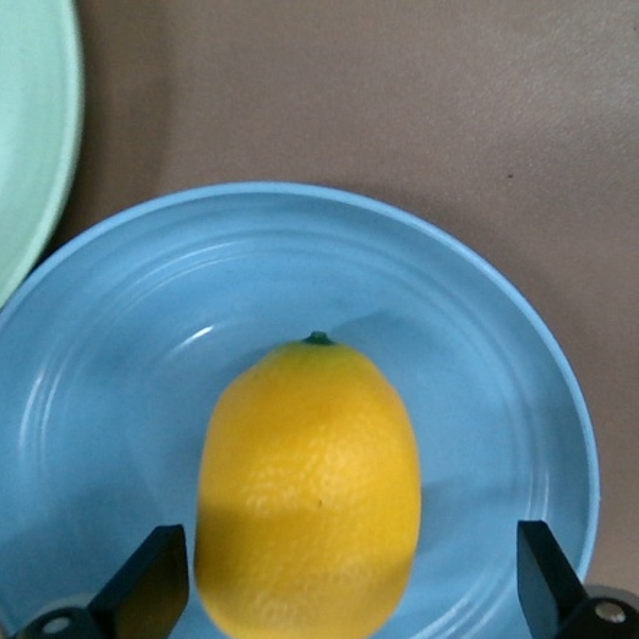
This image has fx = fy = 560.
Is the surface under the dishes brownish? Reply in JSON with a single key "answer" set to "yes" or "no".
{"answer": "yes"}

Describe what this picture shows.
A yellow lemon sits on a blue plate on a brownish surface, with part of a pale green dish at the upper left and two dark gripper fingers at the bottom.

Operator question: how far should I jog the arm left/right and up/down to center on the lemon at (x=308, y=499) (inches)? Format: JSON Count right and down as positive.
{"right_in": -0.3, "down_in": -0.9}

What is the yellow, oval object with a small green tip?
a lemon

Give me the depth of the lemon at (x=308, y=499). Give it in inches. Format: JSON
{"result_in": 5.3}

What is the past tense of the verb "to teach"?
taught

Exercise: find the lateral displacement from the fingertips to the blue plate at (x=502, y=356). Give it in inches. Format: JSON Use signs: + is right.
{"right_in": 1.8}

